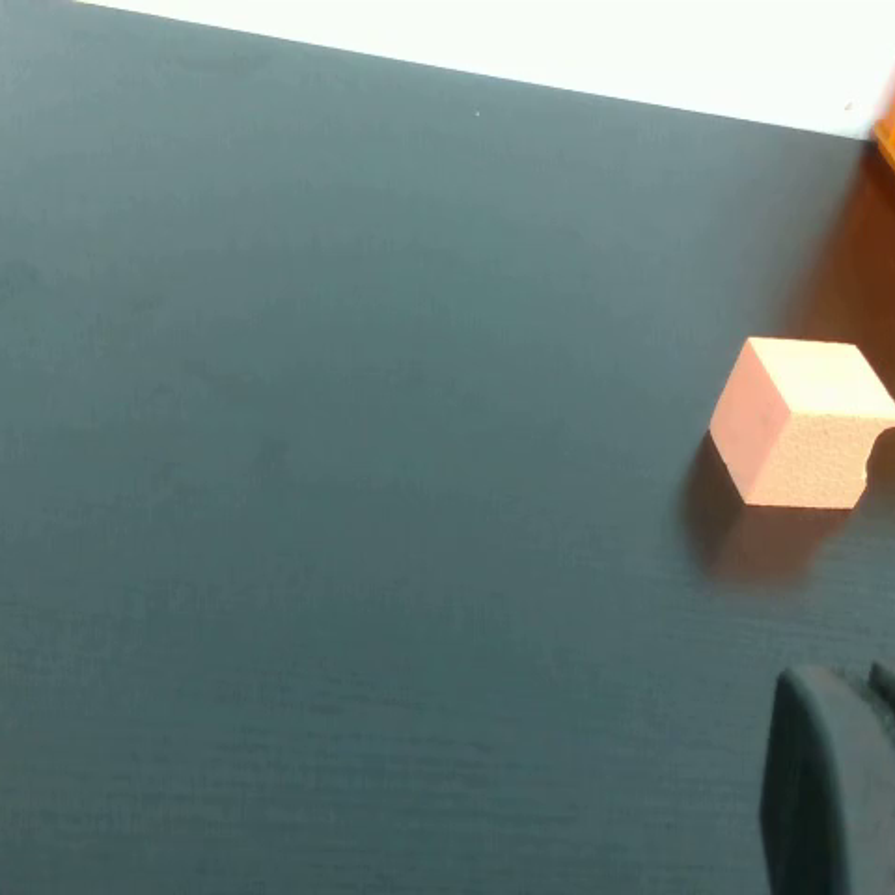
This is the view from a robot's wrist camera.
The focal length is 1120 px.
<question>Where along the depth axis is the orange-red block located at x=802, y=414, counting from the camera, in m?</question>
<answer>0.319 meters.</answer>
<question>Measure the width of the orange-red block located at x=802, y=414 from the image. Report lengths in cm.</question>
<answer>5.2 centimeters.</answer>
